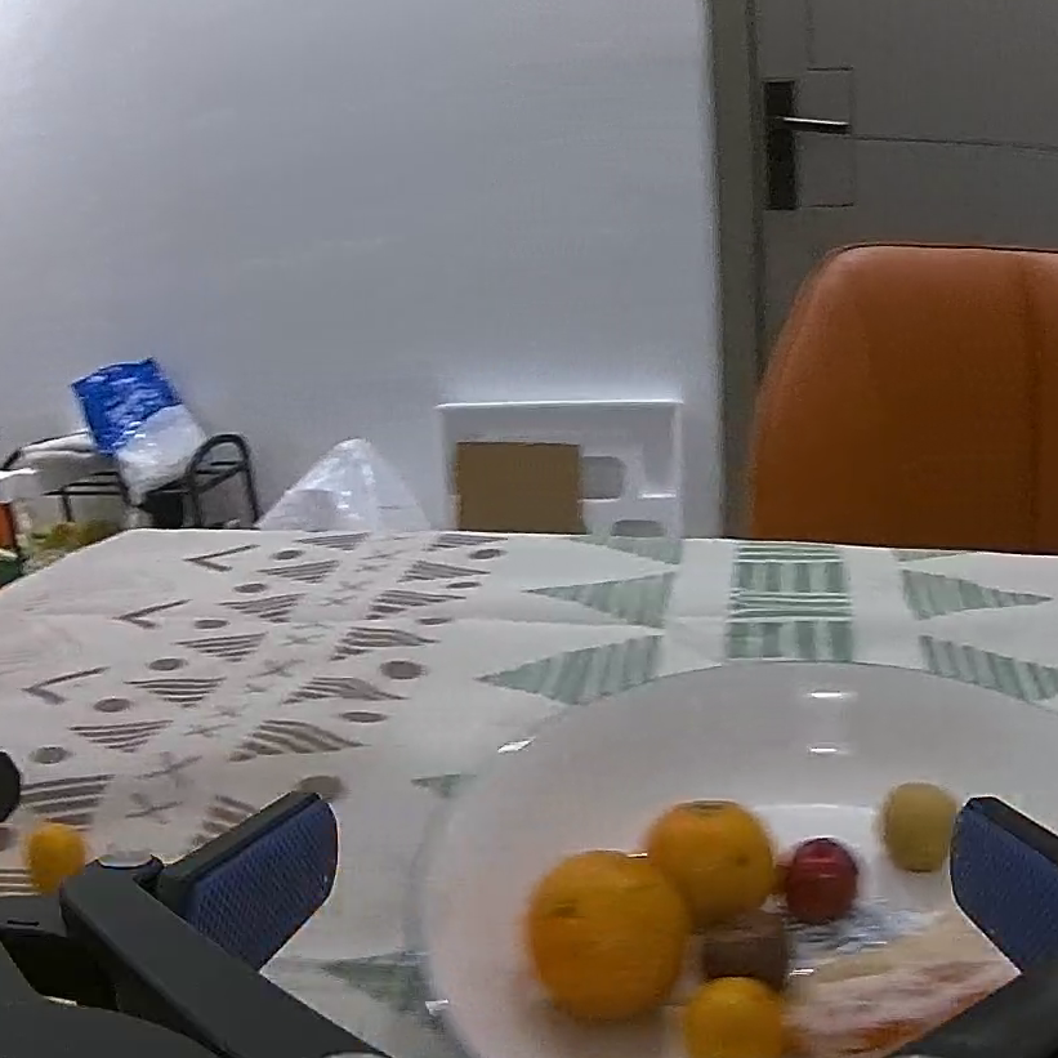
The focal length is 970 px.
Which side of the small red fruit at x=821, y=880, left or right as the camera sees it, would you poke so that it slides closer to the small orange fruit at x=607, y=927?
right

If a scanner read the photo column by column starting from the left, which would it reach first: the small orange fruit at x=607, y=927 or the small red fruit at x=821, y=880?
the small orange fruit

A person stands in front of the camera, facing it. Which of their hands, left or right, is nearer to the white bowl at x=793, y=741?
left

